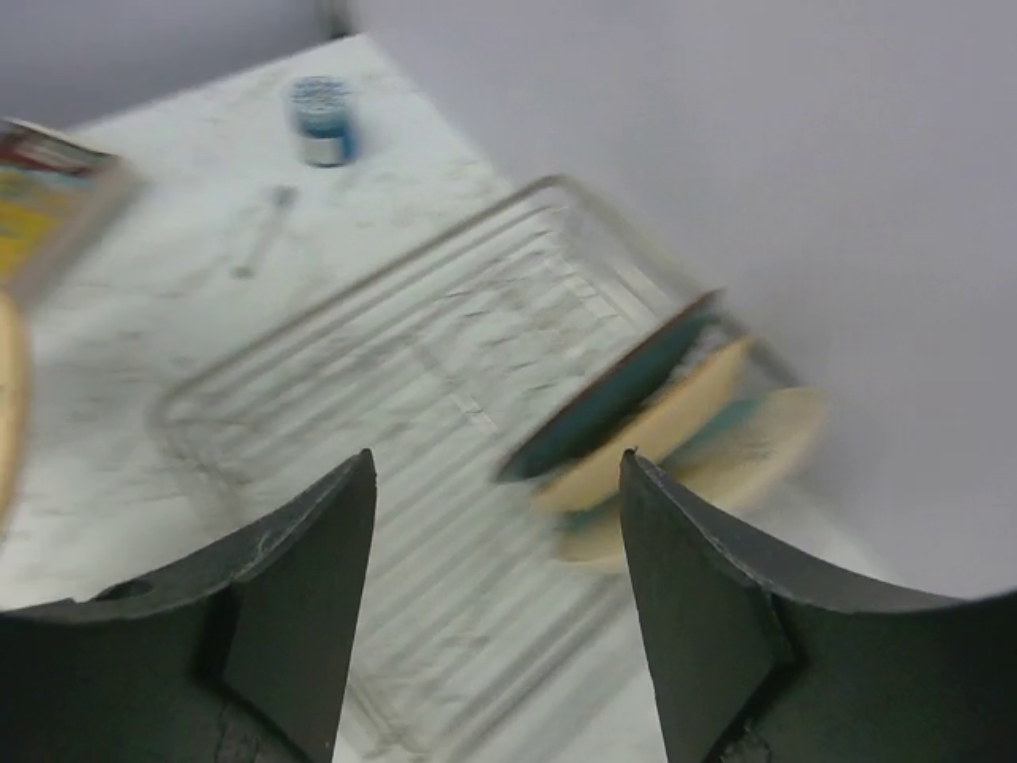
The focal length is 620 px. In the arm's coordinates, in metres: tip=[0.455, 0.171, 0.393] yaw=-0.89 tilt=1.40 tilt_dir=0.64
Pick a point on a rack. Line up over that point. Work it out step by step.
Rack: at (429, 366)
Where the gripper would land: (402, 656)
Gap right in the picture ~ 0.006 m
Gap up in the picture ~ 0.249 m
Picture right, in the arm's axes = (cos(yaw), sin(yaw)) = (cos(-0.89), sin(-0.89)) = (0.629, -0.777)
Picture up, in the arm's axes = (-sin(yaw), cos(yaw)) = (0.777, 0.629)
Move = gap right * picture right + gap up * picture up = 0.006 * (0.629, -0.777) + 0.249 * (0.777, 0.629) = (0.197, 0.152) m
Goal = tip + move = (0.455, 0.171) + (0.197, 0.152) = (0.652, 0.323) m
Distance to move = sqrt(0.197**2 + 0.152**2) = 0.249 m
Lined up already (within 0.02 m)? 0.249 >= 0.02, so no
